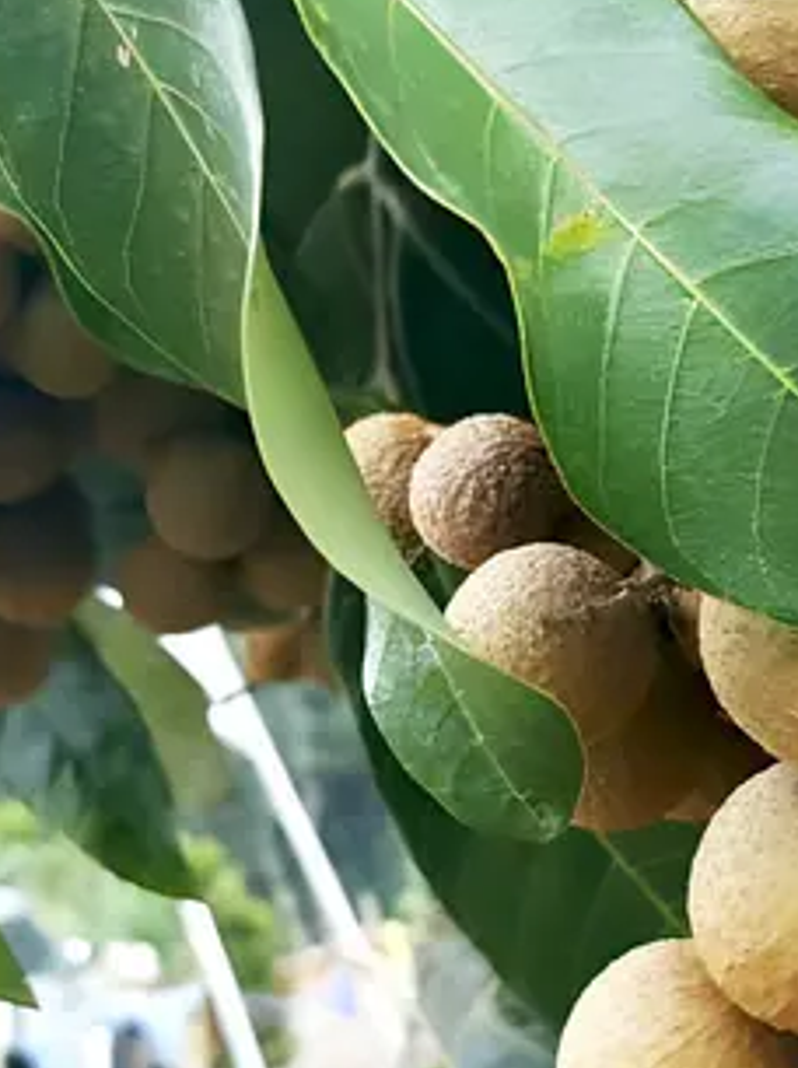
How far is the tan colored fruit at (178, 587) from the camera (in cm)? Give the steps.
Edge pixels: (116, 588), (222, 589)
Real size ≈ 2.7 cm
Size in the image = sqrt((222 - 116)^2 + (589 - 588)^2) = 106 px
Focal length ≈ 2240 px
Distance from the camera = focal length * real size / size in the image = 2240 * 2.7 / 106 = 57.1 cm
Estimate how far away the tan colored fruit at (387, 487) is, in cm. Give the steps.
Edge pixels: (399, 412), (400, 546)
Real size ≈ 2.1 cm
Size in the image = sqrt((400 - 399)^2 + (546 - 412)^2) = 134 px
Distance from the camera = focal length * real size / size in the image = 2240 * 2.1 / 134 = 35.1 cm
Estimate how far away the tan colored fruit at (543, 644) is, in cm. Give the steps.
Edge pixels: (465, 577), (638, 707)
Real size ≈ 2.9 cm
Size in the image = sqrt((638 - 465)^2 + (707 - 577)^2) = 216 px
Distance from the camera = focal length * real size / size in the image = 2240 * 2.9 / 216 = 30.1 cm
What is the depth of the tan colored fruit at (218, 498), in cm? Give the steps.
Edge pixels: (144, 498), (274, 498)
Real size ≈ 3.2 cm
Size in the image = 274 - 144 = 130 px
Distance from the camera = focal length * real size / size in the image = 2240 * 3.2 / 130 = 55.1 cm
